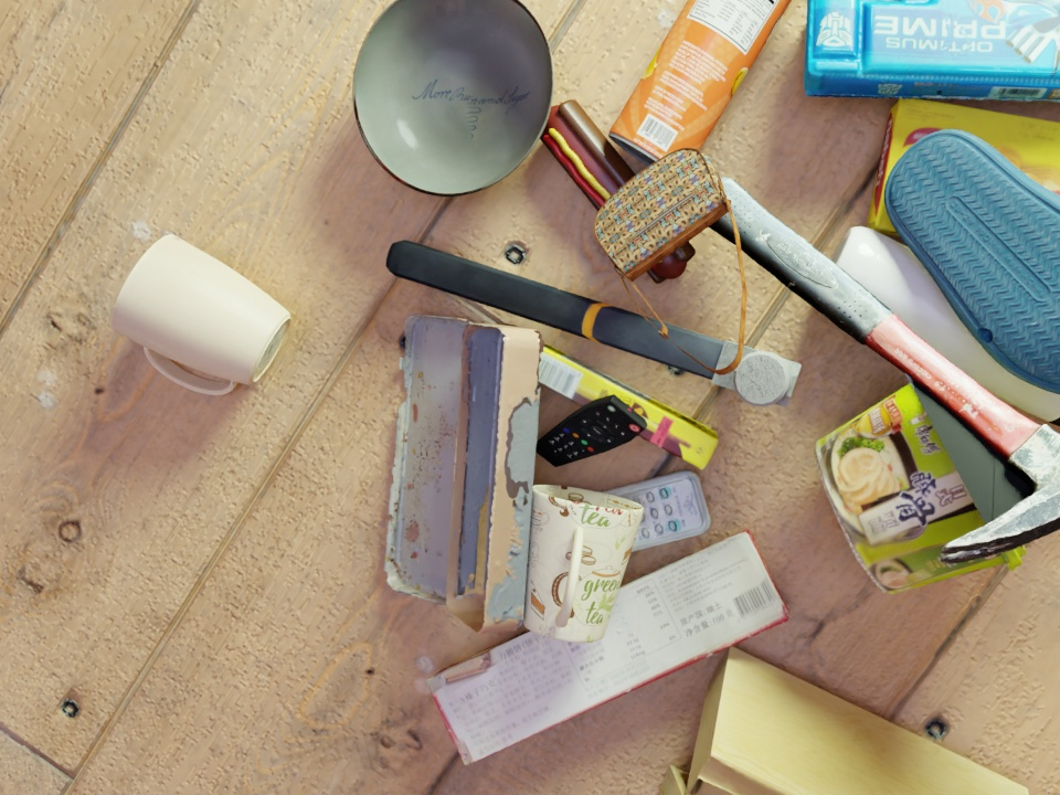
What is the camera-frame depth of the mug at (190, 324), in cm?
76.4
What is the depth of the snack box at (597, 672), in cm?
77.1
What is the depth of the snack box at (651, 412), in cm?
74.4
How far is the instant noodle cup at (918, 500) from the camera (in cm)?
69.4
